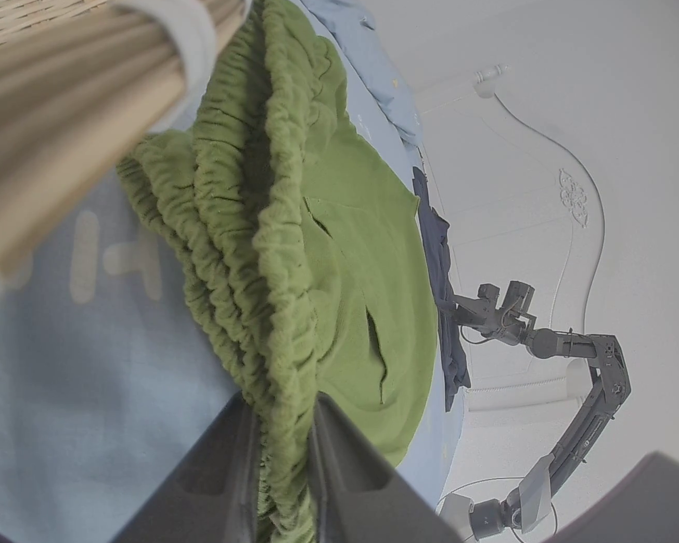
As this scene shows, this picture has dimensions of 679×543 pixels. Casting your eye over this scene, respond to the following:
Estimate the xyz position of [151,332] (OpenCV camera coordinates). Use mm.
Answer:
(-59, 21, 72)

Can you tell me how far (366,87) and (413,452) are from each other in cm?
70.8

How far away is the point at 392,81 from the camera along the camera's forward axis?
610 millimetres

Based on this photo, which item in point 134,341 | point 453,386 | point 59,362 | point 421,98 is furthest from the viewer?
point 421,98

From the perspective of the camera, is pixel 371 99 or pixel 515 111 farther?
pixel 515 111

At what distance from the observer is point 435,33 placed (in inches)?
50.70

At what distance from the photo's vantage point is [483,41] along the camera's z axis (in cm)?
114.2

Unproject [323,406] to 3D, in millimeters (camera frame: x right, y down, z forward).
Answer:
(-4, 42, 80)

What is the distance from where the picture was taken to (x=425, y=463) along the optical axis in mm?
363

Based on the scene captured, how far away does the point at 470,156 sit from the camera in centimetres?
106.4

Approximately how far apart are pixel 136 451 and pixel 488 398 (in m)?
1.094

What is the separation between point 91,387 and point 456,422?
2.804 feet

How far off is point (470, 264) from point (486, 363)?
14.24 inches

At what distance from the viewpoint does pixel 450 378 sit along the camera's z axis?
591mm

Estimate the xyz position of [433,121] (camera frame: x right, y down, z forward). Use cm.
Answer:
(47.0, -69.2, 116.5)

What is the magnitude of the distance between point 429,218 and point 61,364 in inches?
30.35

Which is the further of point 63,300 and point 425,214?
point 425,214

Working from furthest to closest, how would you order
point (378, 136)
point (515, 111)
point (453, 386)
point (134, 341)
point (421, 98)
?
point (421, 98) → point (515, 111) → point (453, 386) → point (378, 136) → point (134, 341)

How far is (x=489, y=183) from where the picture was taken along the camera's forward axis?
39.88 inches

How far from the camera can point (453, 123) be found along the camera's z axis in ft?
3.666

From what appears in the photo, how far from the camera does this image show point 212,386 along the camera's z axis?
0.291ft

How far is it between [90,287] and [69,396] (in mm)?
31

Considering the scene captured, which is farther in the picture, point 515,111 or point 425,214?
point 515,111
